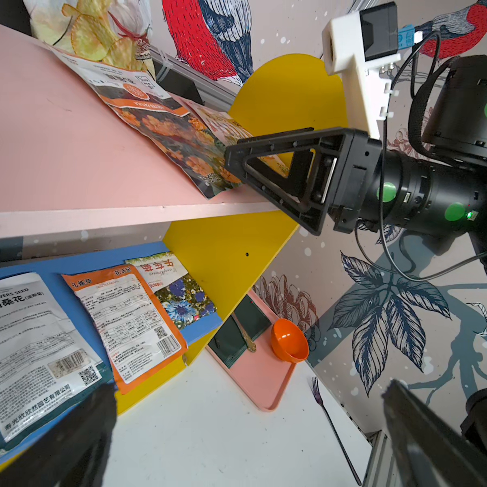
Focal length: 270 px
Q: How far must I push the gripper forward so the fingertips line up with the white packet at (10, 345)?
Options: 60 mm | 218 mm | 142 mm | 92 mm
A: 142 mm
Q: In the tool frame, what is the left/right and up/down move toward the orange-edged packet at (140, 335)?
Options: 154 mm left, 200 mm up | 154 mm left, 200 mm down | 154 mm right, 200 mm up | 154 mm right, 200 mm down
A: 154 mm left, 200 mm down
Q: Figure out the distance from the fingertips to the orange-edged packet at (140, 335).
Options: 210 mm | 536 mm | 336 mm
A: 336 mm
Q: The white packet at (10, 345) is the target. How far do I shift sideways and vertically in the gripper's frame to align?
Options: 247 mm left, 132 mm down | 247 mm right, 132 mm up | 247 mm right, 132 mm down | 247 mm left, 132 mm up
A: 247 mm left, 132 mm down
